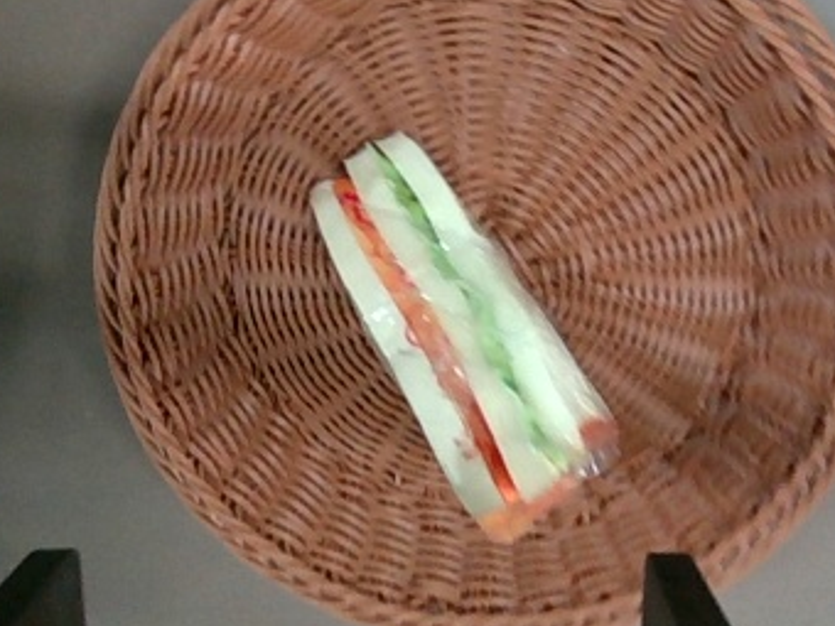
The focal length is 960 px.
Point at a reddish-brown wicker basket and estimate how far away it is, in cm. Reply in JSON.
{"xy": [627, 99], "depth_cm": 36.4}
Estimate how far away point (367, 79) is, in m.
0.372
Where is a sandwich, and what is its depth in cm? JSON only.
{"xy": [519, 430], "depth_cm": 29.3}
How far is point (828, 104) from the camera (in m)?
0.318
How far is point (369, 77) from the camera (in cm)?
37.1
